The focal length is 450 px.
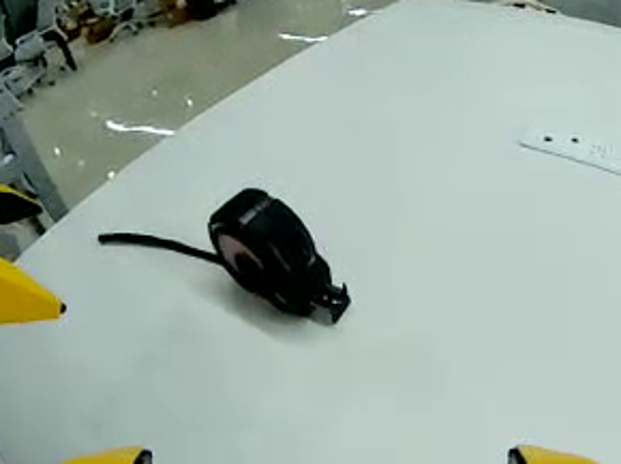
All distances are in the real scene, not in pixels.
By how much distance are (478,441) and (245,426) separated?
0.151 metres

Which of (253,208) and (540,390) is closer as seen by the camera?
(540,390)

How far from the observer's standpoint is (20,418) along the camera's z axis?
30.6 centimetres

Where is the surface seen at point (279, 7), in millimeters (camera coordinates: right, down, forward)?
(-332, -2242, 4133)

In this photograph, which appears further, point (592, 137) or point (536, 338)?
point (592, 137)

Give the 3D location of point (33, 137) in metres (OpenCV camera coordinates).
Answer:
(-2.130, -0.724, 2.960)

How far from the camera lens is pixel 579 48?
2.176 ft

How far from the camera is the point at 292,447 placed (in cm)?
26.4

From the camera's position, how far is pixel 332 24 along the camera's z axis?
11.257ft

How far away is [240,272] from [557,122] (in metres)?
0.415

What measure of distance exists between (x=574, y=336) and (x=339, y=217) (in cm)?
23.4

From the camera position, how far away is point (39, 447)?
0.283 m

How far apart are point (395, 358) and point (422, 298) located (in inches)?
2.24

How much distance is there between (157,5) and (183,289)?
519.7 centimetres

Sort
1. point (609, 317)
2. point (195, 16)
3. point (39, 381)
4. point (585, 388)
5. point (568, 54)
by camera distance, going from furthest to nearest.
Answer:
point (195, 16) > point (568, 54) > point (39, 381) > point (609, 317) > point (585, 388)

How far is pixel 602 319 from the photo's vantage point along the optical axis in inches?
11.16

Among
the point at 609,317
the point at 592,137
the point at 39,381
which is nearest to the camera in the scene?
the point at 609,317

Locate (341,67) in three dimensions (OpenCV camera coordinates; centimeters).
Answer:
(4.8, -26.6, 69.6)

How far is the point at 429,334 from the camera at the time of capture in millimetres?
309

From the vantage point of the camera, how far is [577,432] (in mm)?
229

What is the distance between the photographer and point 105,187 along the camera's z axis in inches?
21.62

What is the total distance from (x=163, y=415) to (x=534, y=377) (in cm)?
25.9
